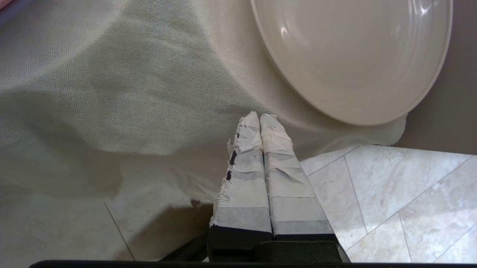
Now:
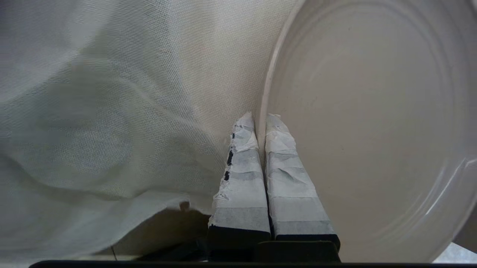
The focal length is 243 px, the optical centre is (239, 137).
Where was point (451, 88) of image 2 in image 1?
[419, 23]
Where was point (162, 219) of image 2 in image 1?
[174, 220]
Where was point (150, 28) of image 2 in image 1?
out of view
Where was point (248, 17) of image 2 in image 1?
out of view
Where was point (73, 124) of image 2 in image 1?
[121, 81]
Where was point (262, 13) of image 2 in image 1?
out of view
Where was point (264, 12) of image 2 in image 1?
out of view
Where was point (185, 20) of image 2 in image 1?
out of view
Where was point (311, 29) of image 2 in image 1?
out of view
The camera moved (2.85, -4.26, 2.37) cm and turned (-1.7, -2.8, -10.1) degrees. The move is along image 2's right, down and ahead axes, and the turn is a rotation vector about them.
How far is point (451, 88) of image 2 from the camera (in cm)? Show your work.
Same point in image 1: (419, 23)
Lens distortion: small
Without the rotation = (419, 23) rotated by (1.7, 2.8, 10.1) degrees = (460, 46)
Parallax in y = 46 - 88 = -42 px
Pixels from centre = 46 - 137 = -91 px
Depth = (focal length · move down - pixels from centre · move ahead) / parallax = (243 · (-4.26) - (-91) · 2.37) / (-42) = (-1035.18 - (-215.67)) / (-42) = -819.51 / (-42) = 19.5 cm
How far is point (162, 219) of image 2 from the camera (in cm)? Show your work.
Same point in image 1: (174, 220)
Lens distortion: small
Without the rotation = (174, 220) rotated by (1.7, 2.8, 10.1) degrees = (174, 200)
Parallax in y = 200 - 219 = -19 px
Pixels from centre = 200 - 137 = 63 px
Depth = (focal length · move down - pixels from centre · move ahead) / parallax = (243 · (-4.26) - 63 · 2.37) / (-19) = (-1035.18 - 149.31) / (-19) = -1184.49 / (-19) = 62.3 cm
